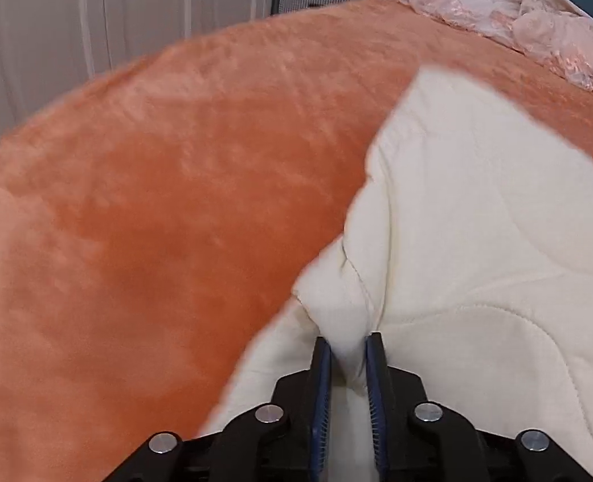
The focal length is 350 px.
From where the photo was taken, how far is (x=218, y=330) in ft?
0.478

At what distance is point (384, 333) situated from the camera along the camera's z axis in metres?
0.120

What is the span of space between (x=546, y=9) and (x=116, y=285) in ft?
3.998

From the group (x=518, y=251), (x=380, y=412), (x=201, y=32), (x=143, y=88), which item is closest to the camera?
(x=380, y=412)

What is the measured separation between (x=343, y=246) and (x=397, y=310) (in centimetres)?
3.2

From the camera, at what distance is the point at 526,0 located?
2.261ft

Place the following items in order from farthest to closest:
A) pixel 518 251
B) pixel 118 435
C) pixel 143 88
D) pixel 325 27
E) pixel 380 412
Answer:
pixel 325 27 > pixel 143 88 > pixel 518 251 > pixel 118 435 > pixel 380 412

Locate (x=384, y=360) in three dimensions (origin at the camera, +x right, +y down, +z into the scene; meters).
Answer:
(0.024, 0.034, 0.093)

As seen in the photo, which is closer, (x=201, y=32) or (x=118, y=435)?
(x=118, y=435)

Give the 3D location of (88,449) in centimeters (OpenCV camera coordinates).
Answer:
(-8.6, 7.9, 10.2)

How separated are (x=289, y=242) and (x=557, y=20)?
1.129 m

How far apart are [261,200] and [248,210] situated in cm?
1.0

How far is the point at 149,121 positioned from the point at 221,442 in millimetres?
256

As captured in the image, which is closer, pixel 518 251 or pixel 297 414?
pixel 297 414

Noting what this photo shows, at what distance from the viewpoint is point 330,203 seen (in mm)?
205

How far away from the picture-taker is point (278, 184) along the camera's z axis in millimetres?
213

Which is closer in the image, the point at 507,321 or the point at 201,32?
the point at 507,321

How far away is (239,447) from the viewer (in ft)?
0.205

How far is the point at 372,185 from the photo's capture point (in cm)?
15.6

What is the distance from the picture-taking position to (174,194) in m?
0.200

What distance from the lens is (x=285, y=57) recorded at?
376 mm

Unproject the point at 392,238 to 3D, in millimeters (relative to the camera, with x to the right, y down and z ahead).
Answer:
(40, -1, 142)

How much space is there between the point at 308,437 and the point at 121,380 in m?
0.096
